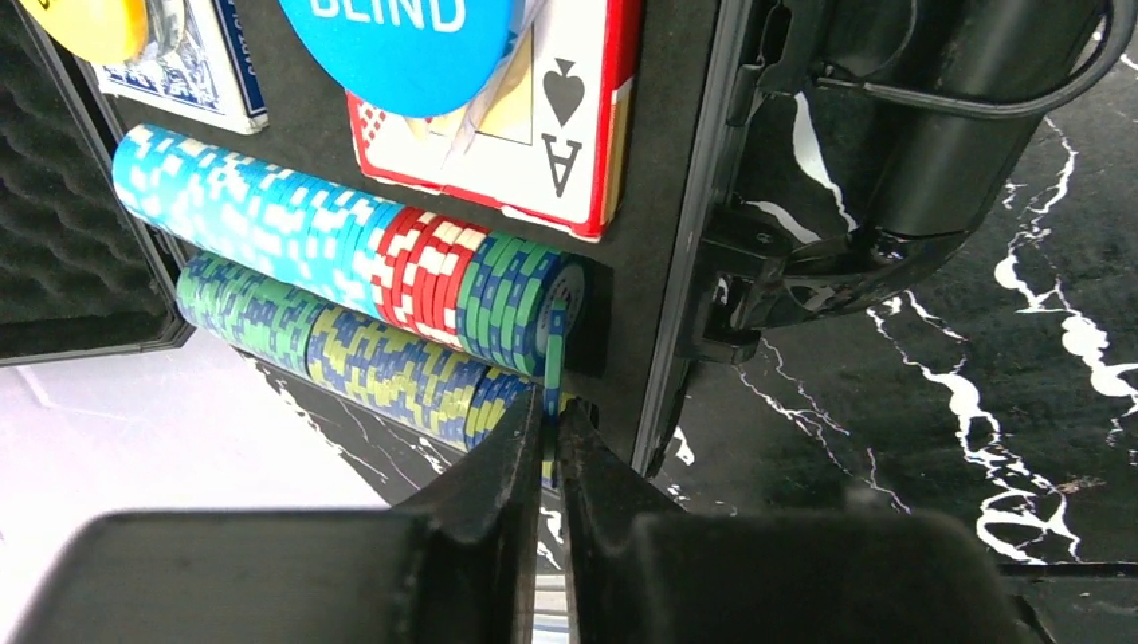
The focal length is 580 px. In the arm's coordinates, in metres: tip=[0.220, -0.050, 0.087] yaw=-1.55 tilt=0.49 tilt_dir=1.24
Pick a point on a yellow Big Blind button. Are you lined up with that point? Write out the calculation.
Yellow Big Blind button: at (105, 40)
Going straight down, the gripper lands at: (580, 352)
Gap right in the picture ~ -0.121 m
Gap up in the picture ~ 0.072 m
Picture right, in the arm's axes = (cos(yaw), sin(yaw)) = (cos(-1.55), sin(-1.55)) = (0.021, -1.000)
Picture up, in the arm's axes = (-sin(yaw), cos(yaw)) = (1.000, 0.021)
Move = gap right * picture right + gap up * picture up = -0.121 * (0.021, -1.000) + 0.072 * (1.000, 0.021) = (0.069, 0.123) m
Goal = tip + move = (0.220, -0.050) + (0.069, 0.123) = (0.289, 0.073) m
Distance to move = sqrt(0.069**2 + 0.123**2) = 0.141 m
Lined up (within 0.02 m)? 0.141 >= 0.02, so no
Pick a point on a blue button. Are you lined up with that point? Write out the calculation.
Blue button: at (408, 52)
Going straight down, the gripper lands at: (580, 352)
Gap right in the picture ~ -0.023 m
Gap up in the picture ~ 0.082 m
Picture right, in the arm's axes = (cos(yaw), sin(yaw)) = (cos(-1.55), sin(-1.55)) = (0.021, -1.000)
Picture up, in the arm's axes = (-sin(yaw), cos(yaw)) = (1.000, 0.021)
Move = gap right * picture right + gap up * picture up = -0.023 * (0.021, -1.000) + 0.082 * (1.000, 0.021) = (0.082, 0.025) m
Goal = tip + move = (0.220, -0.050) + (0.082, 0.025) = (0.302, -0.025) m
Distance to move = sqrt(0.082**2 + 0.025**2) = 0.086 m
Lined up (within 0.02 m)? 0.086 >= 0.02, so no
